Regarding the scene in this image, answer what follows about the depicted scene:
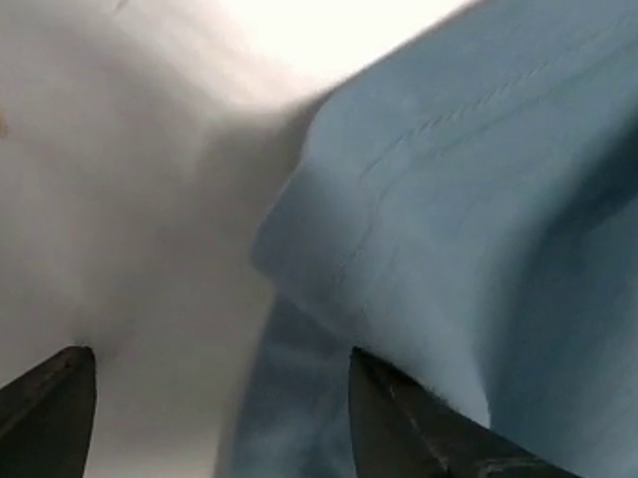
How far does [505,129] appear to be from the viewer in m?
0.143

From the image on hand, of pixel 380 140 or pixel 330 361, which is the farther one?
pixel 330 361

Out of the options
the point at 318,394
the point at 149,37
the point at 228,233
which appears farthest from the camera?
the point at 318,394

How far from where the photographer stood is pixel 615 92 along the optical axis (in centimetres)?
14.8

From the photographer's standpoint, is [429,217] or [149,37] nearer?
[149,37]

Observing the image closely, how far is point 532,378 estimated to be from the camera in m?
0.147

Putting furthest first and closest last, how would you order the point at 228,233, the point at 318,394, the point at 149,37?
the point at 318,394 > the point at 228,233 > the point at 149,37

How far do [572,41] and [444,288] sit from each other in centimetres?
5.3

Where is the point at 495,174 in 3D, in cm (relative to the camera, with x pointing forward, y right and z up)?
(14.7, 3.5, 1.2)

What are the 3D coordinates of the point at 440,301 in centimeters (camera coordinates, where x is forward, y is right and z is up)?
(15.3, 2.5, -1.3)

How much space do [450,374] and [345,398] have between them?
26 millimetres

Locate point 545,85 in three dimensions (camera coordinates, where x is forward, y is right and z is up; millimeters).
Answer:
(142, 42, 29)

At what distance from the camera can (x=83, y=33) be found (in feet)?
0.379

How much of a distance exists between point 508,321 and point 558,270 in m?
0.015

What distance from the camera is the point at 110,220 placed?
0.132m

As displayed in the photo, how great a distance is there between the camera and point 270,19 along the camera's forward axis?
0.124 m

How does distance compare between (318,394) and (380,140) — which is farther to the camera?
(318,394)

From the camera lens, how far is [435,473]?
0.270ft

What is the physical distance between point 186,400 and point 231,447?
0.019 meters

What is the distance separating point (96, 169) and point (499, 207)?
0.262 feet

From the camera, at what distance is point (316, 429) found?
0.168 m

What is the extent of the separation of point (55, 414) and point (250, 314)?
0.048 meters

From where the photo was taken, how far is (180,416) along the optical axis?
0.520 feet
